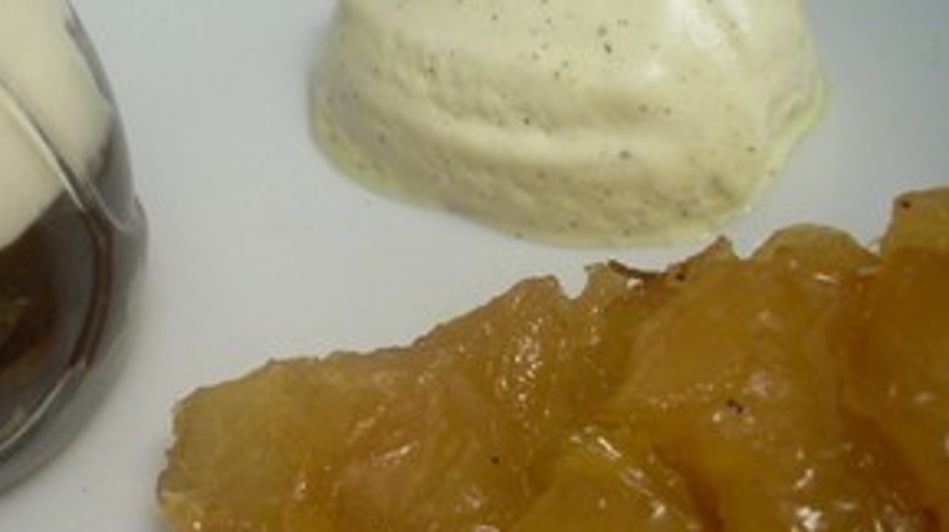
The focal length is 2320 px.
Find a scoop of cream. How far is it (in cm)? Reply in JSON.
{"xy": [569, 83], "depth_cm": 29.2}
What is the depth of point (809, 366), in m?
0.236
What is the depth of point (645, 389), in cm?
24.0
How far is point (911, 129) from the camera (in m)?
0.296
